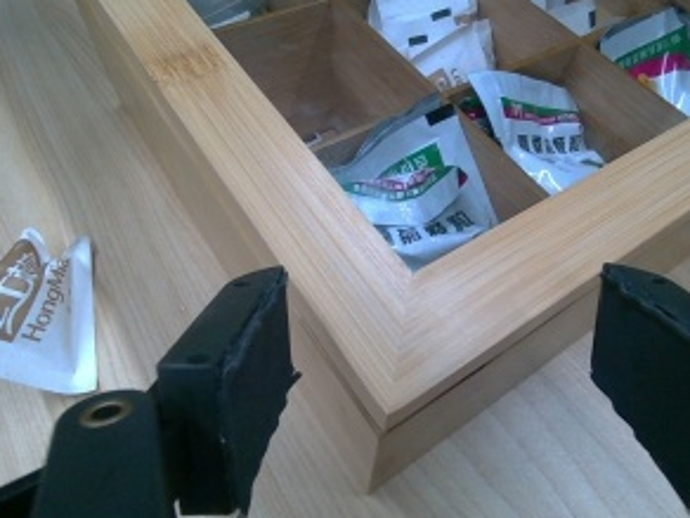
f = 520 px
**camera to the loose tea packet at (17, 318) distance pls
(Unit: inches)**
The camera is 7.3 inches from the loose tea packet at (17, 318).

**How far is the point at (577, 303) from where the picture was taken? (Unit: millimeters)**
Roughly 130 millimeters.

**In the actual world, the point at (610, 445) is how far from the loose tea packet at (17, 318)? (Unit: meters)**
Approximately 0.214 meters.

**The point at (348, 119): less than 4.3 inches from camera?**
no

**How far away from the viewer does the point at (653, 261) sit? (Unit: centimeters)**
Depth: 16.9 centimeters.

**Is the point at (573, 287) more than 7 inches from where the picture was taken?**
no

